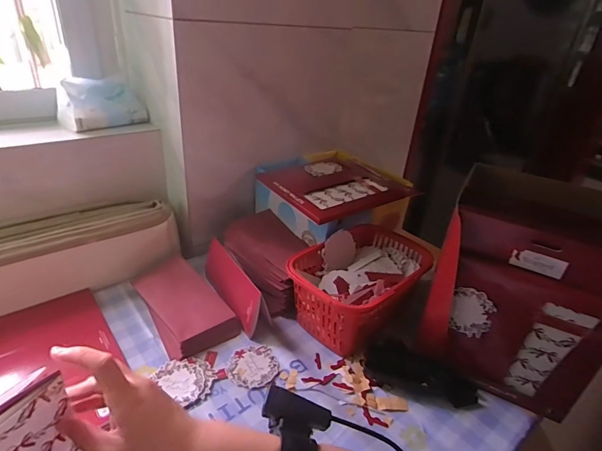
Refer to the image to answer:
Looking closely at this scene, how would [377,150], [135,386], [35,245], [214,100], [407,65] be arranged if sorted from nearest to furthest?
[135,386]
[35,245]
[214,100]
[407,65]
[377,150]

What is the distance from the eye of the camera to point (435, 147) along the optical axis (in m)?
1.479

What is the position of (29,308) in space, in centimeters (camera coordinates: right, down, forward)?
(-42.1, 12.9, 59.1)

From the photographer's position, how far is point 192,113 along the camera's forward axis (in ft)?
2.125

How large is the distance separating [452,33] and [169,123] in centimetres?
126.4

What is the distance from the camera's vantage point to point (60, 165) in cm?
97.2

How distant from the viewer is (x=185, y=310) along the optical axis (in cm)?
57.7

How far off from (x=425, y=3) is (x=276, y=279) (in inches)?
35.22

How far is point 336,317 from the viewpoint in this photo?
20.38 inches

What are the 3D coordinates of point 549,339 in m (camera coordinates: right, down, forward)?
(0.291, 0.133, 0.446)

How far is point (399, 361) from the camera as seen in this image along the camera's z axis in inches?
21.09

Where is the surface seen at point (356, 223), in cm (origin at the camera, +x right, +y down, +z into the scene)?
(10.2, -0.4, 69.5)

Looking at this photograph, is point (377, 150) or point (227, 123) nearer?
point (227, 123)

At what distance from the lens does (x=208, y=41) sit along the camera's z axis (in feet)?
2.018

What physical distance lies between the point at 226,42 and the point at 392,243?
1.449ft

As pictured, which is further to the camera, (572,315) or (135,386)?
(572,315)

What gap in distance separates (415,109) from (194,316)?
96.2cm

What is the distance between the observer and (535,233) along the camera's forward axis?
17.01 inches

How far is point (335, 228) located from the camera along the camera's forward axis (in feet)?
2.104

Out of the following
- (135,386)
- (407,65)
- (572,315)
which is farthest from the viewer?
(407,65)

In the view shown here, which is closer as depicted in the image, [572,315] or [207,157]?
[572,315]

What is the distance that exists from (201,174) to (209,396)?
1.270 feet

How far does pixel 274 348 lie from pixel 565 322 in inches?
14.45
